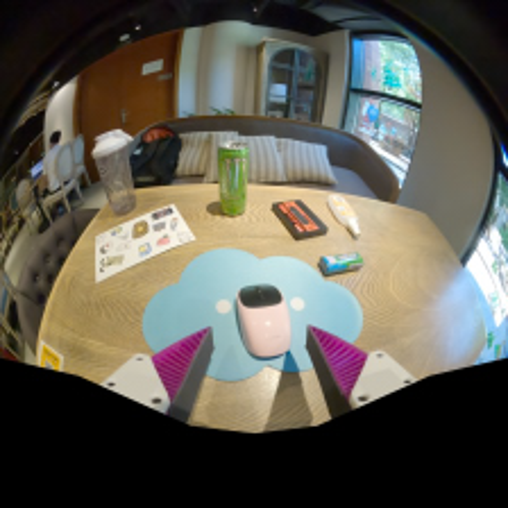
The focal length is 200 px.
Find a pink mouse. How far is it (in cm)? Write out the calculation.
Pixel: (266, 320)
Endpoints: (242, 324), (289, 317)
Size in pixels = sqrt((289 - 242)**2 + (324 - 317)**2) = 48 px
Physical size ~ 5.7 cm
Distance from the camera = focal length * physical size / size in pixels = 200 * 5.7 / 48 = 23.8 cm
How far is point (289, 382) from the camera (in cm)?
19.8
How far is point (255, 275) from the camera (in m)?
0.310
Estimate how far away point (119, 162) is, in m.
0.325
